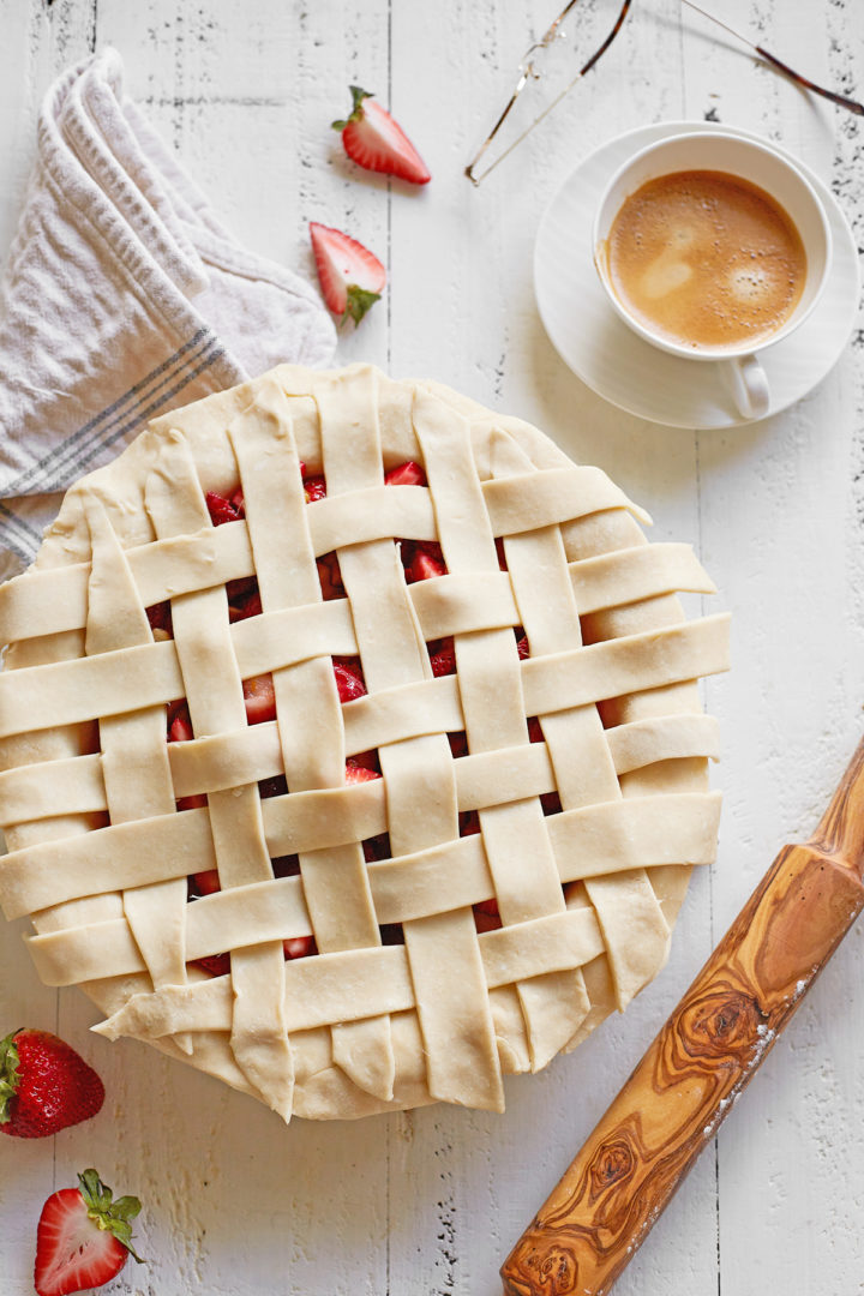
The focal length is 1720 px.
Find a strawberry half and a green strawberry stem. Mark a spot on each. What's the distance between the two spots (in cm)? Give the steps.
Strawberry half: pixel (346, 273), depth ~ 71.1 cm
Green strawberry stem: pixel (109, 1210), depth ~ 67.1 cm
Difference in the image plane ~ 38.6 cm
Depth difference = 71.1 - 67.1 = 4.0 cm
Straight-line distance = sqrt(difference in the image plane**2 + depth difference**2) = sqrt(38.6**2 + 4.0**2) = 38.8 cm
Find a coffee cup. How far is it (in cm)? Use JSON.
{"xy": [713, 253], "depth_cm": 69.0}
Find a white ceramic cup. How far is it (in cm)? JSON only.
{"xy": [766, 179], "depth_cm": 68.7}
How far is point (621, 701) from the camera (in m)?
0.615
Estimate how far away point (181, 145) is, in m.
0.723
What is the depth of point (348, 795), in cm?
58.9
